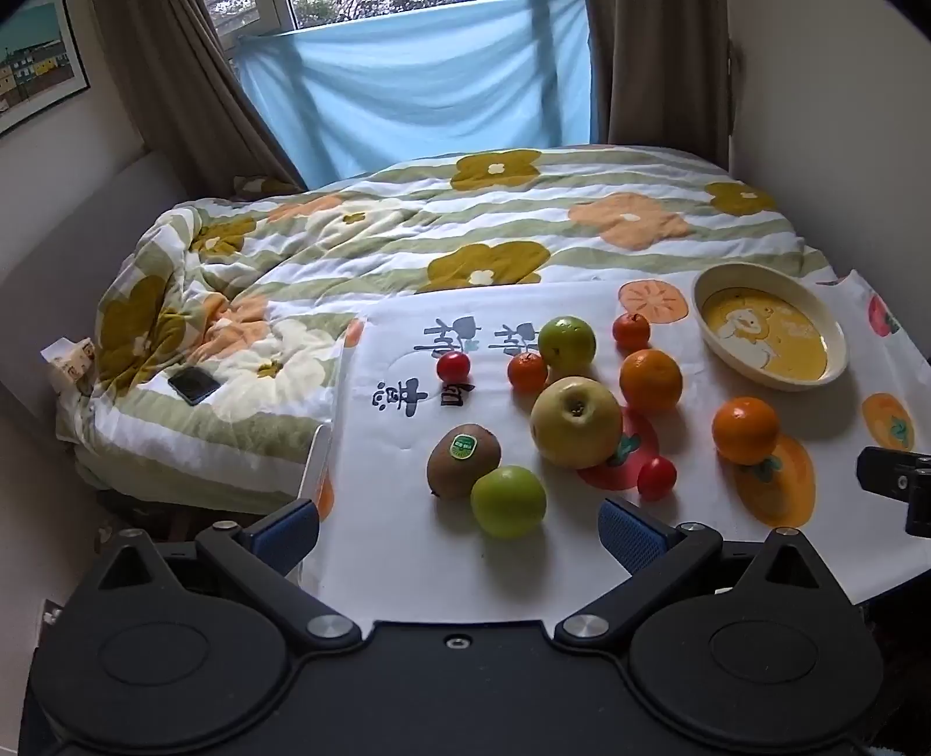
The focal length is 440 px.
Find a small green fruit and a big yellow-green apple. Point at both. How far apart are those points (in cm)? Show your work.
Small green fruit: pixel (508, 502), depth: about 28.6 cm
Big yellow-green apple: pixel (576, 422), depth: about 30.3 cm
Gap in the image plane: about 7.4 cm
Depth gap = 30.3 - 28.6 = 1.7 cm
Straight-line distance = sqrt(gap in the image plane^2 + depth gap^2) = sqrt(7.4^2 + 1.7^2) = 7.6 cm
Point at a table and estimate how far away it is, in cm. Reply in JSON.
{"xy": [408, 582], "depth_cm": 30.0}
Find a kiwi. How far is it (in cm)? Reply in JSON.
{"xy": [464, 461], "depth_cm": 32.0}
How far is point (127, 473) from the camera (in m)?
0.72
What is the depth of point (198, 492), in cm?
70.4
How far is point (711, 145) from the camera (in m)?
1.20
